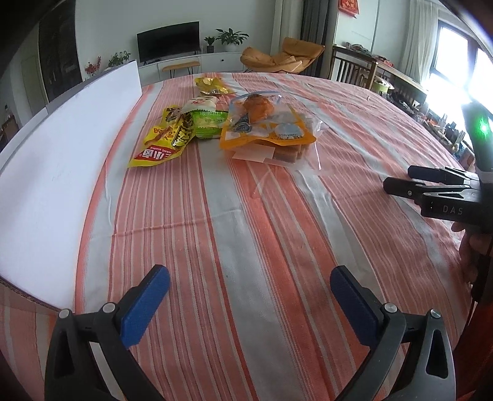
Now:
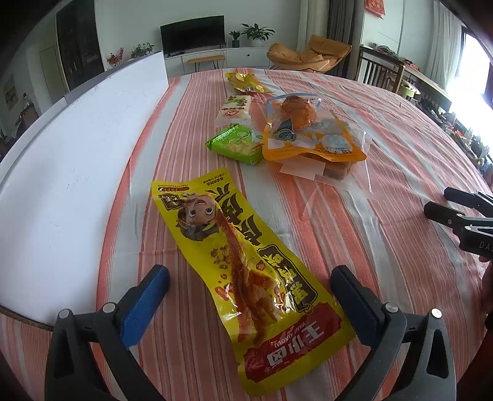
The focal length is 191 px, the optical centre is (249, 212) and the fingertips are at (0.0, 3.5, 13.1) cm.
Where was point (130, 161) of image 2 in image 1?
[106, 161]
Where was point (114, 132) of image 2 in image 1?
[91, 136]
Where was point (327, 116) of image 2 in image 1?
[284, 109]
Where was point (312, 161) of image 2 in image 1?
[264, 147]
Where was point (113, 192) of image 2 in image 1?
[91, 189]
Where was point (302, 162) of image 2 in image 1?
[254, 149]
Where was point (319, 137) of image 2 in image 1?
[272, 126]
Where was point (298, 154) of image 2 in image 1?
[250, 141]
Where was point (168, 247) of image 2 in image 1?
[136, 228]
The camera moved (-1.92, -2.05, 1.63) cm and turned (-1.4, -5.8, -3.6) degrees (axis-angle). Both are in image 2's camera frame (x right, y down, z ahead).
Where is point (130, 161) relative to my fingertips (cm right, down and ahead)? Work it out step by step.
In image 1: (106, 161)
Lens distortion: too large to triangulate
Depth by eye ≈ 18.1 cm
Right of the camera ≈ -13.6 cm
Down from the camera ≈ -5.9 cm
Offset = (right, down, depth) - fingertips = (-13.6, -5.9, 18.1) - (0.0, 3.5, 13.1) = (-13.6, -9.4, 5.0) cm
Is that point where the fingertips would close? no
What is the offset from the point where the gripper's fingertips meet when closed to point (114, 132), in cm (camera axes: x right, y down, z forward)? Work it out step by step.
In image 1: (91, 136)
Lens distortion: too large to triangulate
Depth by eye ≈ 14.3 cm
Right of the camera ≈ -13.6 cm
Down from the camera ≈ -8.1 cm
Offset = (right, down, depth) - fingertips = (-13.6, -8.1, 14.3) - (0.0, 3.5, 13.1) = (-13.6, -11.6, 1.2) cm
Is that point where the fingertips would close? no
